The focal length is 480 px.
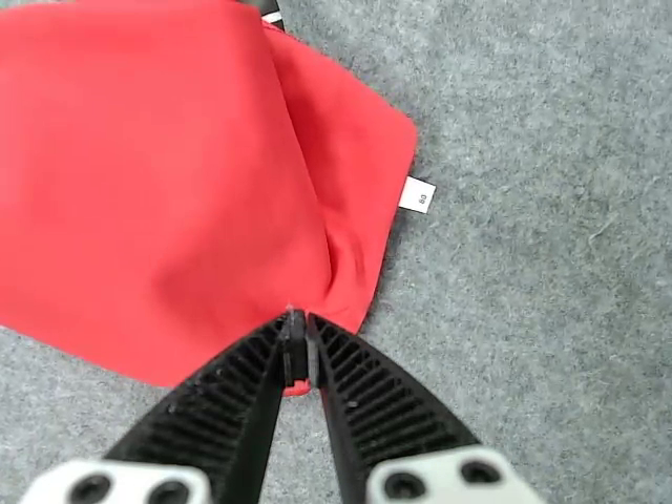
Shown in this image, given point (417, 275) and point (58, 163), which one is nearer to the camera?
point (58, 163)

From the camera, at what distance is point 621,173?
0.255 metres

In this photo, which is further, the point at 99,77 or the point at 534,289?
the point at 534,289

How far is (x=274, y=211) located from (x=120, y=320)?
7.2 centimetres

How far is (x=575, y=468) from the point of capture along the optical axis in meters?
0.268

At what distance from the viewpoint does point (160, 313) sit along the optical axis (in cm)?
18.2

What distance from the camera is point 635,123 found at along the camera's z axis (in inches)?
9.96

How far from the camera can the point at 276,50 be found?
7.74 inches

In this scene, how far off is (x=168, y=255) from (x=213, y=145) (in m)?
0.044

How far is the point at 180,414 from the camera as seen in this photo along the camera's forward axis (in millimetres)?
91

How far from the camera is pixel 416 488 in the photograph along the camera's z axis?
0.073 m

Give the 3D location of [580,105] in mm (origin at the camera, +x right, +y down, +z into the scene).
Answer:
(135, -75, 253)

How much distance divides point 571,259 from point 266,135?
0.181m

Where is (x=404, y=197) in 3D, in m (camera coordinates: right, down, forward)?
(0.040, -0.024, 0.233)

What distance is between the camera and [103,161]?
0.558 feet

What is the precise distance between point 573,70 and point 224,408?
25.1 centimetres

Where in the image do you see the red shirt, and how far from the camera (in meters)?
(158, 189), 0.173 meters

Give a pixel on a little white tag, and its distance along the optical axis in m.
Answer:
(418, 195), 0.233 m

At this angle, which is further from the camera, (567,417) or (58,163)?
(567,417)
